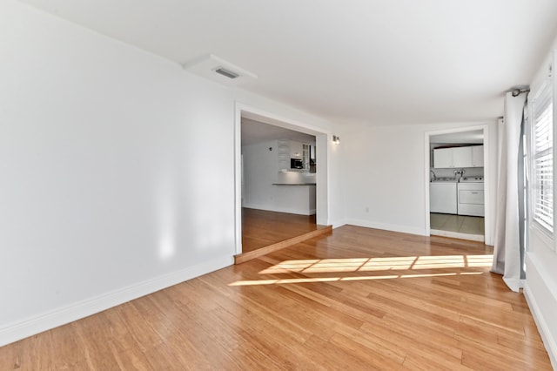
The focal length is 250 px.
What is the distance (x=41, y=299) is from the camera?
183cm

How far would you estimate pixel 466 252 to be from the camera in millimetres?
3781

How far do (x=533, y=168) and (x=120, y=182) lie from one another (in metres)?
3.85

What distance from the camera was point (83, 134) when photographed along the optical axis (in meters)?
2.03

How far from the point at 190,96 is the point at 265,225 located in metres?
3.33

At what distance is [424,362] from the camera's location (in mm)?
1513

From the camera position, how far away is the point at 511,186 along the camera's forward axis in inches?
106

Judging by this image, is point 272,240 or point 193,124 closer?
point 193,124

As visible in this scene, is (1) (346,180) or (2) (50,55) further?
(1) (346,180)

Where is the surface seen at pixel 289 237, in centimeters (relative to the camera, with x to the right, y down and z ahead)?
(19, 90, 433)

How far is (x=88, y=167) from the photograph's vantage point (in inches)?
80.8

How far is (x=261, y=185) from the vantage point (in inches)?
314

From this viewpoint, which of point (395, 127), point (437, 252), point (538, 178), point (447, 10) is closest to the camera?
point (447, 10)

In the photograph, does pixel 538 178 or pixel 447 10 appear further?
pixel 538 178

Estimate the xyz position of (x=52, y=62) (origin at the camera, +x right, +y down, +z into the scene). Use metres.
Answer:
(-1.72, -0.94, 1.89)

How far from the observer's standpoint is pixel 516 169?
105 inches

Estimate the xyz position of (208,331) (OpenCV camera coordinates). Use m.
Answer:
(-0.52, 1.08, 1.83)

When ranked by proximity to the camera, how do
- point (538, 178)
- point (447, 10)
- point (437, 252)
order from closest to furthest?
point (447, 10) < point (538, 178) < point (437, 252)

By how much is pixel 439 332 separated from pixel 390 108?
3102 millimetres

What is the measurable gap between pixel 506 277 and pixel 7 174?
4571mm

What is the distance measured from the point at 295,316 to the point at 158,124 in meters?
2.21

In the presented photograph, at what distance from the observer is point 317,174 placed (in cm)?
550

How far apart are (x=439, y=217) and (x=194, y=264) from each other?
20.8ft
